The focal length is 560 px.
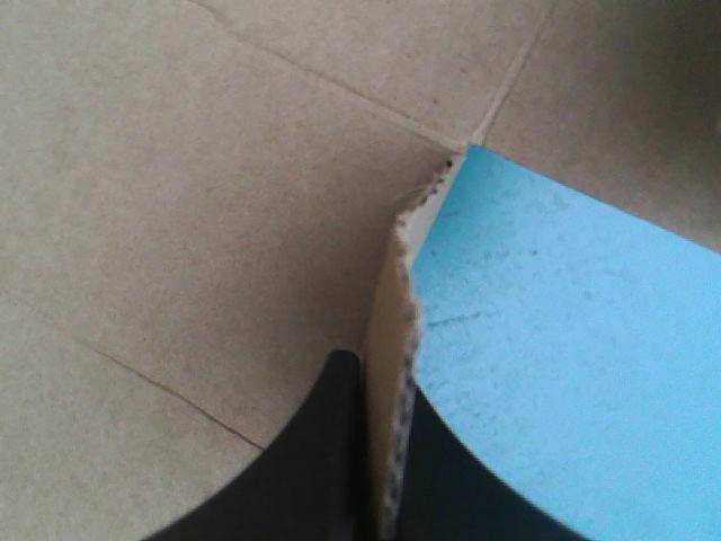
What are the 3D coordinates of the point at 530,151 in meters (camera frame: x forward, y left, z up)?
(0.257, -0.079, 0.043)

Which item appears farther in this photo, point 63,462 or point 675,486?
point 675,486

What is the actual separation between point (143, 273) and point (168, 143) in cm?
5.5

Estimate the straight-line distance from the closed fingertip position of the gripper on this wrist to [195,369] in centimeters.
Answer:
13.5

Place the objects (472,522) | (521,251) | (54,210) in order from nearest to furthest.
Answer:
1. (472,522)
2. (54,210)
3. (521,251)

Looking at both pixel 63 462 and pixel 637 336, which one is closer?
pixel 63 462

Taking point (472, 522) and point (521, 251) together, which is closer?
point (472, 522)

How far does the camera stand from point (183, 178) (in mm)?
235

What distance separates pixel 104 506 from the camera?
230 mm

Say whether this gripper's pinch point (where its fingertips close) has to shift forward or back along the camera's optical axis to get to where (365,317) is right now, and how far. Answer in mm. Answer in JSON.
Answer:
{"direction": "forward", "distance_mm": 124}

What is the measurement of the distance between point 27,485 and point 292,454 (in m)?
0.204

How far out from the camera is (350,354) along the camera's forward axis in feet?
0.382

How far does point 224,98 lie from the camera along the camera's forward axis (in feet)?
0.778

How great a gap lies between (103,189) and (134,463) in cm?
11.4

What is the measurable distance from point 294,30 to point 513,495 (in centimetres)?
21.6

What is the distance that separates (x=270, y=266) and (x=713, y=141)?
0.218 meters

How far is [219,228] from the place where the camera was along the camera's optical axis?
0.237 metres

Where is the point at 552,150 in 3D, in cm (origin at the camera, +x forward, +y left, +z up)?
(25.8, -8.9, 4.3)

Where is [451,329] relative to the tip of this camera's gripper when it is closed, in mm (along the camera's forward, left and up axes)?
(130, -40, -7)

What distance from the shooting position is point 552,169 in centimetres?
25.8

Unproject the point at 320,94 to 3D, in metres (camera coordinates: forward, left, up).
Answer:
(0.243, 0.017, 0.065)

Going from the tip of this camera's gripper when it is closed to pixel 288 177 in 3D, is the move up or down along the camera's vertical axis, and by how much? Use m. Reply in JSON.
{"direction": "up", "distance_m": 0.061}

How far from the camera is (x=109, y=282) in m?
0.230

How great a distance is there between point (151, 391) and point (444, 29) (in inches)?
7.93

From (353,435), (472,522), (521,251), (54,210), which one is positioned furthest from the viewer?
(521,251)

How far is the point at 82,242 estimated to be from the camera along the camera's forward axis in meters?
0.229

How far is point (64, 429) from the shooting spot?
0.228m
